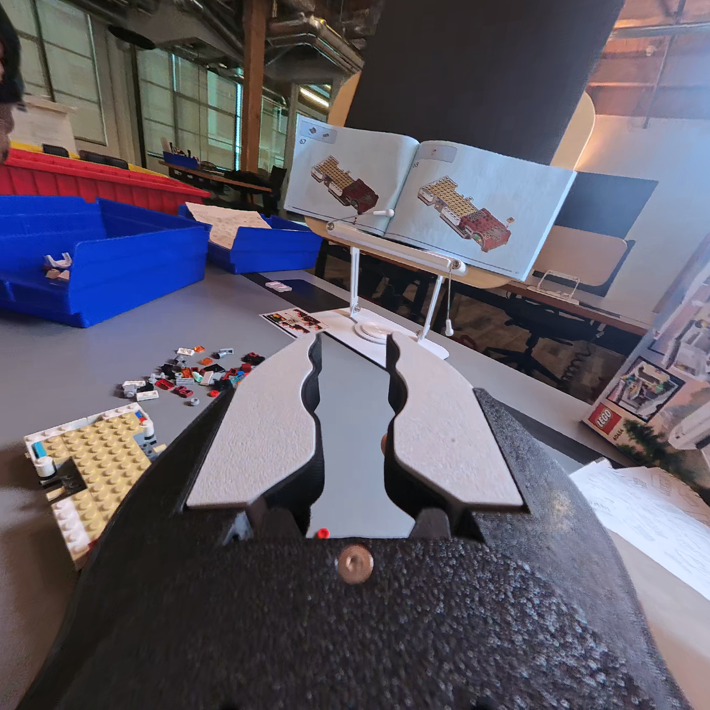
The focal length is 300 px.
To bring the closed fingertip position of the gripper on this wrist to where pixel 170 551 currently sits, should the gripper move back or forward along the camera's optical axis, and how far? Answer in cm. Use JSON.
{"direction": "back", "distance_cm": 9.0}

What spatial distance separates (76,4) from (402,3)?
289.83 inches

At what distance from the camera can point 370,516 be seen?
22.3 centimetres

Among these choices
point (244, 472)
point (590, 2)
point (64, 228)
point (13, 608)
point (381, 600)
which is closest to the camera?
point (381, 600)

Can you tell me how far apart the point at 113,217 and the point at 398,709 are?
742 millimetres

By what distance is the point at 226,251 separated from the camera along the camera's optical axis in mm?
618

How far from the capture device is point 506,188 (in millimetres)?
352

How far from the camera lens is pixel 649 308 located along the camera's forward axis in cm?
382.6

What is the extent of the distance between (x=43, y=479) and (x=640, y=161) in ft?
19.603

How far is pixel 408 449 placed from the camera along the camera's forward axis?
7.4 centimetres

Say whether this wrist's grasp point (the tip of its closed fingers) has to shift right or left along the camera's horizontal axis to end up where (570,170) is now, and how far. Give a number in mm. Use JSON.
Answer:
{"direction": "right", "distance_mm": 238}

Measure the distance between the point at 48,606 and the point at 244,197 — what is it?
3.872m

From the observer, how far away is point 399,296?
2.164 m

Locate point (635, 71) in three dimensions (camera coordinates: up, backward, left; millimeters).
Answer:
(3556, -3742, -3519)

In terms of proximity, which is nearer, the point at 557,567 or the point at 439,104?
the point at 557,567

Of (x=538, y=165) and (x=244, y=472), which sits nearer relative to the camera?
(x=244, y=472)

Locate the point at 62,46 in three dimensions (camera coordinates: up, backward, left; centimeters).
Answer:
(465.4, -449.2, 440.8)

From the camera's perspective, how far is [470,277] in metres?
0.384

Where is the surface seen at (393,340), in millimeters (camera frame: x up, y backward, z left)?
(6, -119, -15)

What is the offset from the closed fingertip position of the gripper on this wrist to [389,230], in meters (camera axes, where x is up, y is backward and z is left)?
(0.161, -0.261, -0.048)

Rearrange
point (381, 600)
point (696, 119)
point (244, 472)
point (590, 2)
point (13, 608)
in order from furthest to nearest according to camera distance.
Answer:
point (696, 119) > point (590, 2) > point (13, 608) > point (244, 472) > point (381, 600)

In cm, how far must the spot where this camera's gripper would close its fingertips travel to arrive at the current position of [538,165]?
35.3

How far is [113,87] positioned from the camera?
16.171 ft

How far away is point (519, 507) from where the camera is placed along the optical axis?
0.062 metres

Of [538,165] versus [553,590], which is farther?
[538,165]

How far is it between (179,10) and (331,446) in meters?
6.690

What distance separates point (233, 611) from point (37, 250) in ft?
2.124
